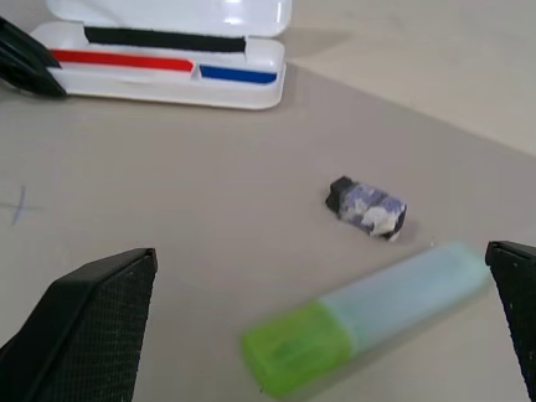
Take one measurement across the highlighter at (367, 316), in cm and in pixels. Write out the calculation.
Actual size ≈ 2.8 cm
Edge pixels: (350, 283), (381, 344)
Size in pixels = √((381 - 350)² + (344 - 283)²) = 68 px
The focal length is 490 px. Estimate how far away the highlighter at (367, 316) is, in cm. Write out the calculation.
Distance from the camera = focal length · actual size / size in pixels = 490 · 2.8 / 68 = 20.2 cm
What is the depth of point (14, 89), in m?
0.334
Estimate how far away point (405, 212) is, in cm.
23.5
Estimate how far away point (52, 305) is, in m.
0.070
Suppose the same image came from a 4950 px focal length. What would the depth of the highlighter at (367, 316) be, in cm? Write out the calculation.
Distance from the camera = focal length · actual size / size in pixels = 4950 · 2.8 / 68 = 203.8 cm
